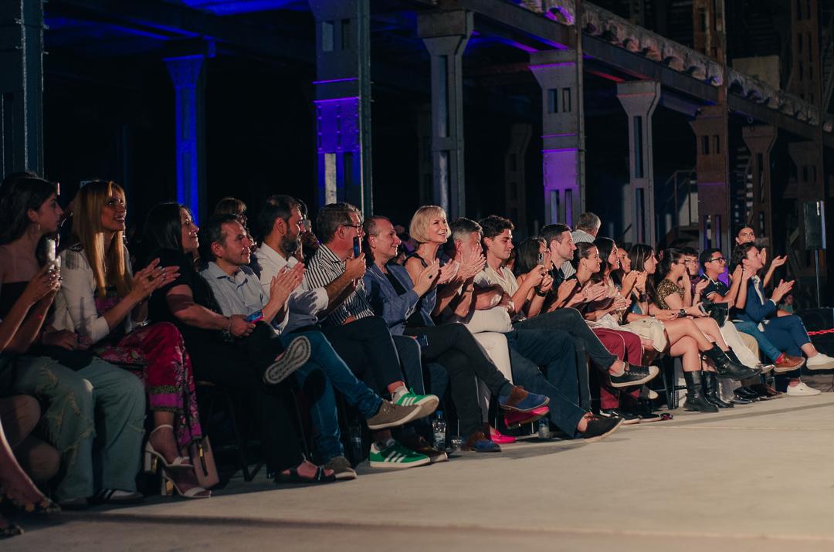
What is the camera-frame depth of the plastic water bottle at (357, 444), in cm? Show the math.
Edge pixels: (353, 424), (360, 463)
True size across the view ≈ 22.2 cm
Size in pixels = √((360 - 353)² + (463 - 424)²) = 40 px
Focal length ≈ 1220 px
Depth = focal length · true size / size in pixels = 1220 · 22.2 / 40 = 677.1 cm
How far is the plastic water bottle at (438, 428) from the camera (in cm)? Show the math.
Edge pixels: (438, 409), (440, 450)
True size across the view ≈ 23.6 cm
Size in pixels = √((440 - 438)² + (450 - 409)²) = 41 px
Depth = focal length · true size / size in pixels = 1220 · 23.6 / 41 = 702.2 cm
